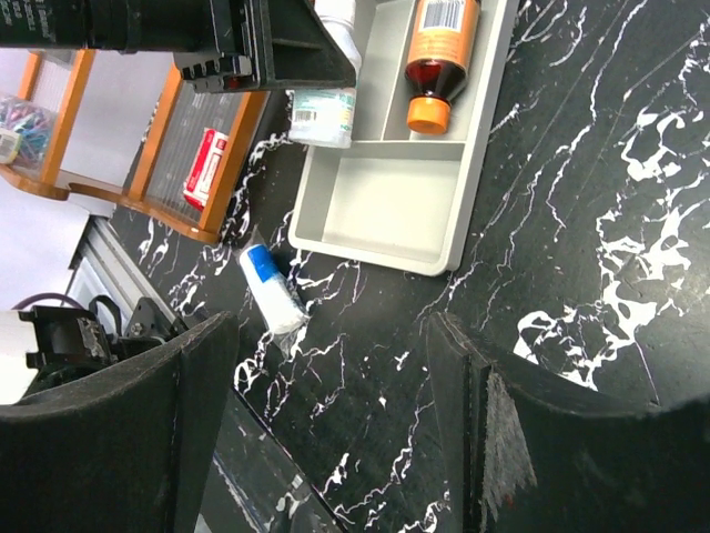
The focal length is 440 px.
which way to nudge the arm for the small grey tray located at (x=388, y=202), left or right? right
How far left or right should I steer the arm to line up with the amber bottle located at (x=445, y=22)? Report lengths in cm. 7.2 cm right
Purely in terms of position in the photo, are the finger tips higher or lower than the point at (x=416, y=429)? higher
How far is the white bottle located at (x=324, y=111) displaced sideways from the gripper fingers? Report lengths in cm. 1.0 cm left
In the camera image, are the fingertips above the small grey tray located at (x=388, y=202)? no
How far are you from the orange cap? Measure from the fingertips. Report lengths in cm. 20.2 cm
